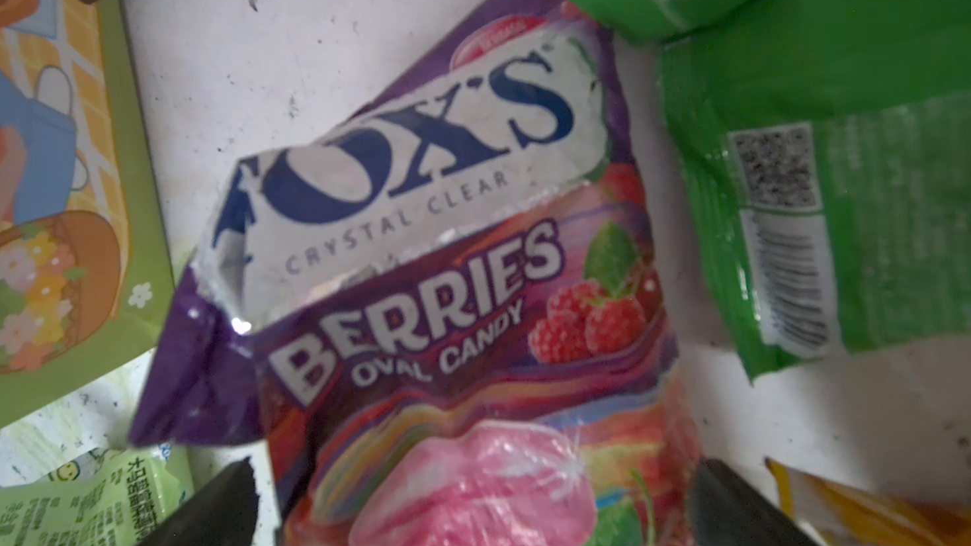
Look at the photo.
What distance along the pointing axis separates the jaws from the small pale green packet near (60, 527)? 4.2 centimetres
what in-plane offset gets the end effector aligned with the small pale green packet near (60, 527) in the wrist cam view left by 15.4 centimetres, then down by 7.9 centimetres
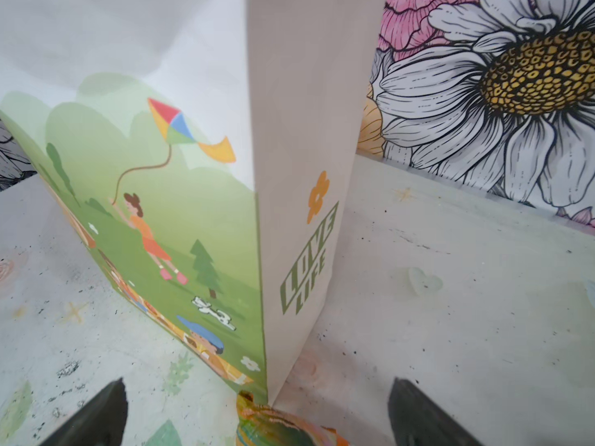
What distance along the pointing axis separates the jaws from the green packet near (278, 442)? 3.1 centimetres
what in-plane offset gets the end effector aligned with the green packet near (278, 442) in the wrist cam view right by 1.3 centimetres, then down by 8.2 centimetres
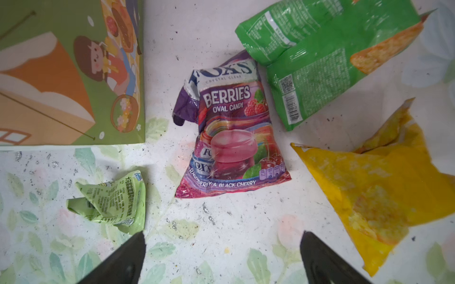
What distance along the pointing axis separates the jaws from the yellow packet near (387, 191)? 2.5 centimetres
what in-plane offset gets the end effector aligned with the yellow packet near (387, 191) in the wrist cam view right by 11.7 centimetres, then up by 1.3 centimetres
